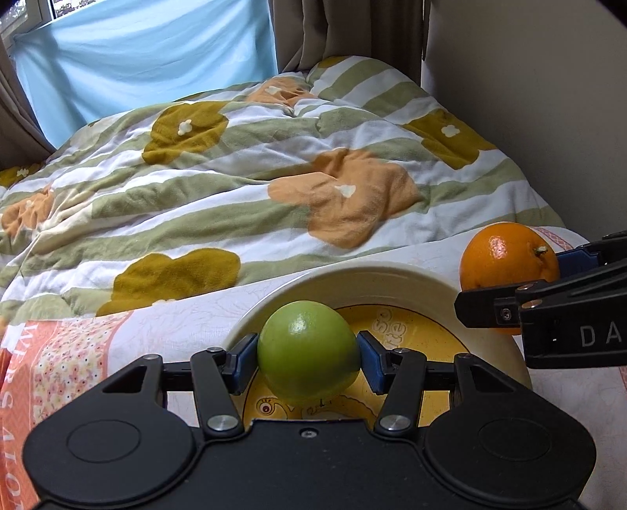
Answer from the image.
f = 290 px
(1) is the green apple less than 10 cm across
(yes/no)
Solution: yes
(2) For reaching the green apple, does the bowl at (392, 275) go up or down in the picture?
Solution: down
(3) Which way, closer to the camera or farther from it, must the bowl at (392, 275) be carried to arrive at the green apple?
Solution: closer
